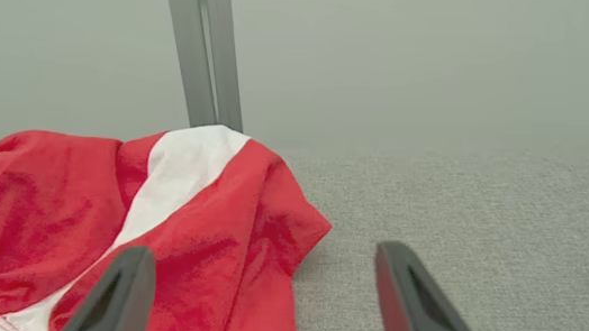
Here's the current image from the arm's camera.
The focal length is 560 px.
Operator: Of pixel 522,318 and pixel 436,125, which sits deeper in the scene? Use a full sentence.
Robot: Comparing pixel 522,318 with pixel 436,125, the object at greater depth is pixel 436,125.
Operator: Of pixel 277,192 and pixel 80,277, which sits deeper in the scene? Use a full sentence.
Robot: Comparing pixel 277,192 with pixel 80,277, the object at greater depth is pixel 277,192.
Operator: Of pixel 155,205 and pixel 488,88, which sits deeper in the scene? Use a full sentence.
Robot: Comparing pixel 155,205 with pixel 488,88, the object at greater depth is pixel 488,88.
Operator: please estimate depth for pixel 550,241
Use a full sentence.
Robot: In camera coordinates, pixel 550,241 has a depth of 13.2 inches.
